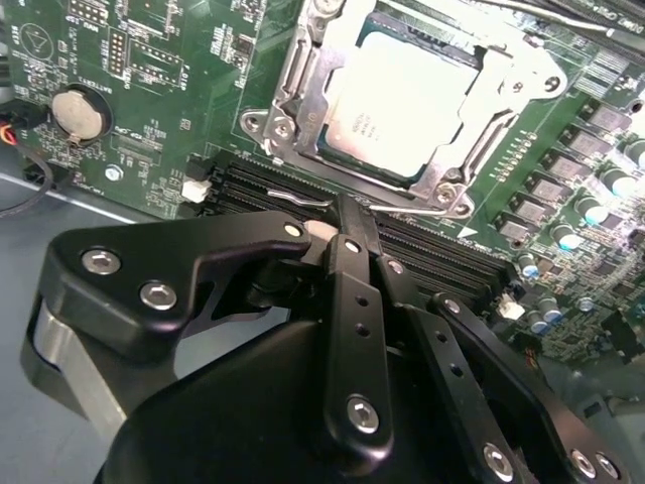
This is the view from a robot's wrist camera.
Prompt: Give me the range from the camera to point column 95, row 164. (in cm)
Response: 17.8 cm

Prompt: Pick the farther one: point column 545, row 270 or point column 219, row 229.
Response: point column 545, row 270

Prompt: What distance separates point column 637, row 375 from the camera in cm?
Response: 19.0 cm

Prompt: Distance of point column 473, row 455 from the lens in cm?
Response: 6.4 cm

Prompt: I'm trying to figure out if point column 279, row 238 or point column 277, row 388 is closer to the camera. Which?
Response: point column 277, row 388

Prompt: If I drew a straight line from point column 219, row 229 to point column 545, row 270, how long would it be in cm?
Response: 15.9 cm

